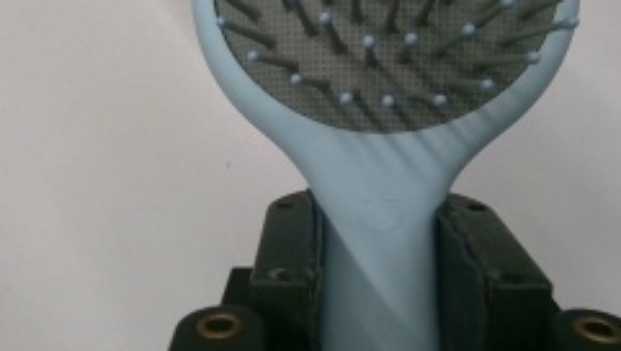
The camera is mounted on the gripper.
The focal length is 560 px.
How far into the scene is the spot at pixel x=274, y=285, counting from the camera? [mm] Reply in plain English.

74mm, roughly.

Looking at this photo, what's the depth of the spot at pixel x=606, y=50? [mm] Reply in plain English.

It's roughly 302mm from the lens.

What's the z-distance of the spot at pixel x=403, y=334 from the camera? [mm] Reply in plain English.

Around 88mm.

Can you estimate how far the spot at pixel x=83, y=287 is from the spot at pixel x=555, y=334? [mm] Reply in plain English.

That's roughly 233mm.

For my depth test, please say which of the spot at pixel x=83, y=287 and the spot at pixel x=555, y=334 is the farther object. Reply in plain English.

The spot at pixel x=83, y=287 is farther.

